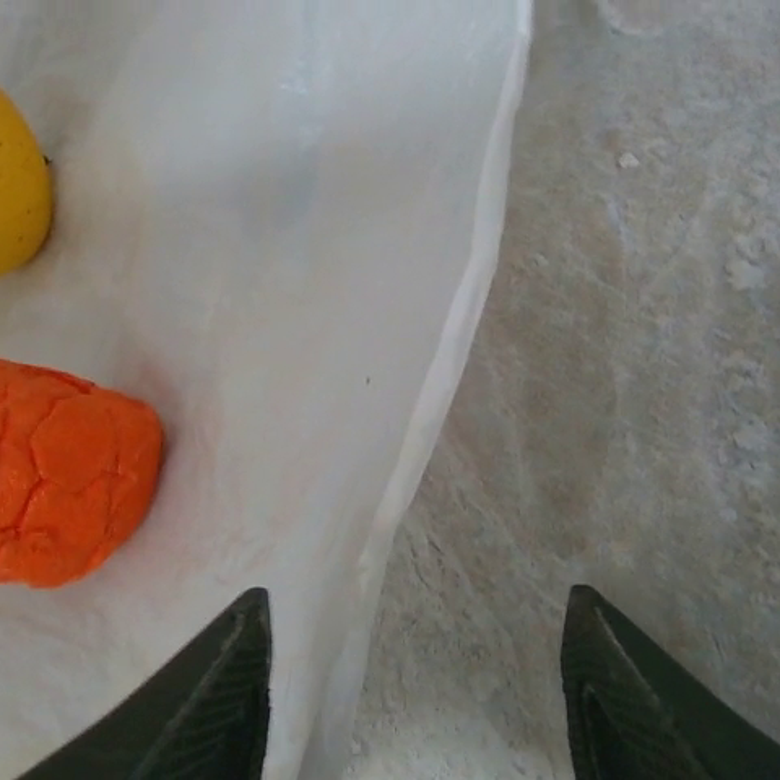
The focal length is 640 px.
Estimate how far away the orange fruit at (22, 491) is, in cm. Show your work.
Real size: about 5.3 cm
Endpoints: (6, 583), (46, 367)
Size in the image = sqrt((46 - 6)^2 + (583 - 367)^2) = 220 px
Distance from the camera = focal length * real size / size in the image = 640 * 5.3 / 220 = 15.4 cm
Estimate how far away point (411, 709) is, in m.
0.125
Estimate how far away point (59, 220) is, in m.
0.240
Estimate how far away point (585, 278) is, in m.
0.114
